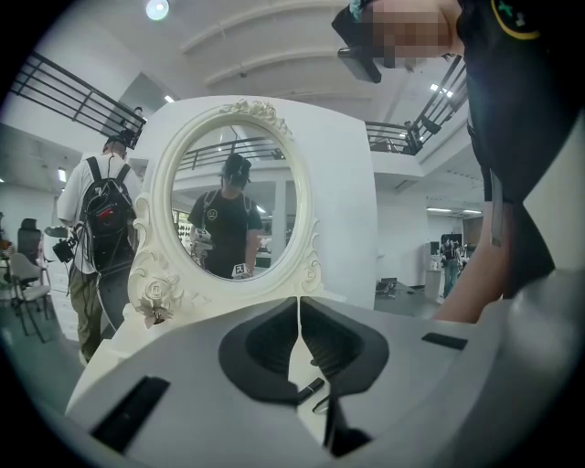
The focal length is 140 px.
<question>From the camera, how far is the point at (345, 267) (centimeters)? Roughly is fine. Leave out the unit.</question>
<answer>80</answer>
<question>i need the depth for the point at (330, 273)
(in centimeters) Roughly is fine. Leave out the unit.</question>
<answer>80</answer>
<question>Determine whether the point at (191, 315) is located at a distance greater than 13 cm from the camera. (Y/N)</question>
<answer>Y</answer>
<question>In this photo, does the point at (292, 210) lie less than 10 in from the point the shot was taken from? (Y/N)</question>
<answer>N</answer>
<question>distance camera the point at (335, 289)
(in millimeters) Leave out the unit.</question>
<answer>791</answer>
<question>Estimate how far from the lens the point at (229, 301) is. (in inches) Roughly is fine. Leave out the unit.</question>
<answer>14</answer>
